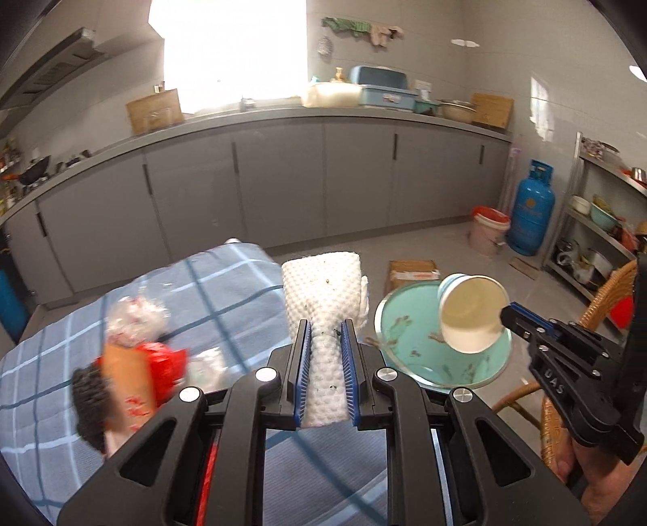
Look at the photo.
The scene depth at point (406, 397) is 2.5 inches.
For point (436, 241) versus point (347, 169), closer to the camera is point (347, 169).
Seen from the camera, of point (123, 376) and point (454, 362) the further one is point (454, 362).
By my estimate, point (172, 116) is 41.6 inches from the camera.
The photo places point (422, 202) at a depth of 57.9 inches.
